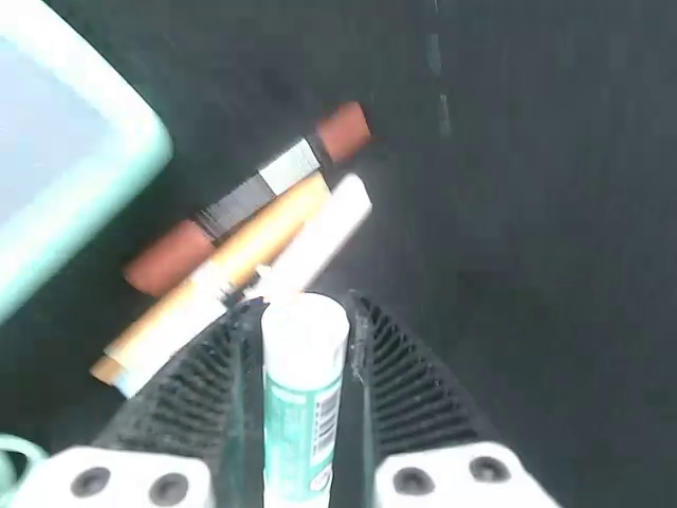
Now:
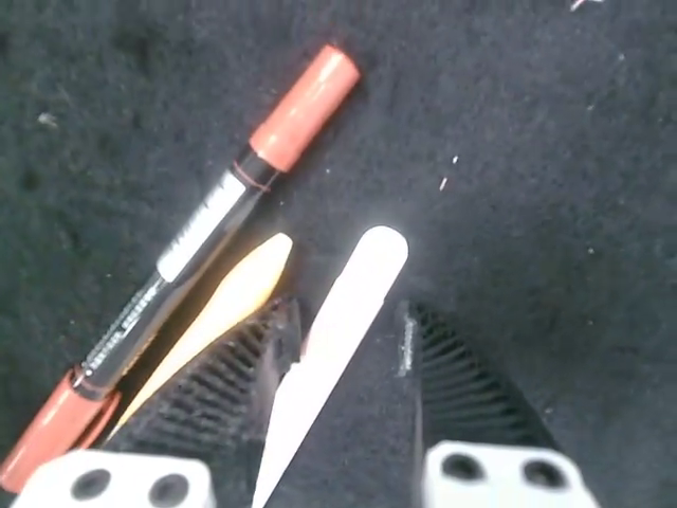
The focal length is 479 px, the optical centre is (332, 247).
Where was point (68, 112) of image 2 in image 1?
[222, 104]
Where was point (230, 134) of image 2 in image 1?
[290, 127]
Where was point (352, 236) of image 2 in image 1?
[336, 182]
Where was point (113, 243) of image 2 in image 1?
[223, 166]
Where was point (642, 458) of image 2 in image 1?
[468, 328]
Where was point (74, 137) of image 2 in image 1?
[221, 114]
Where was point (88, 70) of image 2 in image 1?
[236, 89]
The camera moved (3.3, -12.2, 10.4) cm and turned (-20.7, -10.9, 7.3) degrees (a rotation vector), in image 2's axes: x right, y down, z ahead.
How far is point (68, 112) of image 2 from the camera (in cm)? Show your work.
Match in image 1: (222, 104)
Lens distortion: small
Corrected for the turn = (222, 104) rotated by (20.7, 10.9, -7.3) degrees = (272, -96)
Shift in y = -96 - 112 = -208 px
Pixels from centre = -96 - 247 = -343 px
Depth = (focal length * move down - pixels from centre * move ahead) / shift = (479 * (-12.2) - (-343) * 10.4) / (-208) = (-5843.8 - (-3567.2)) / (-208) = -2276.6 / (-208) = 10.9 cm
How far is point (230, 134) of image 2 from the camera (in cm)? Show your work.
Match in image 1: (290, 127)
Lens distortion: small
Corrected for the turn = (290, 127) rotated by (20.7, 10.9, -7.3) degrees = (353, -83)
Shift in y = -83 - 134 = -217 px
Pixels from centre = -83 - 247 = -330 px
Depth = (focal length * move down - pixels from centre * move ahead) / shift = (479 * (-12.2) - (-330) * 10.4) / (-217) = (-5843.8 - (-3432)) / (-217) = -2411.8 / (-217) = 11.1 cm
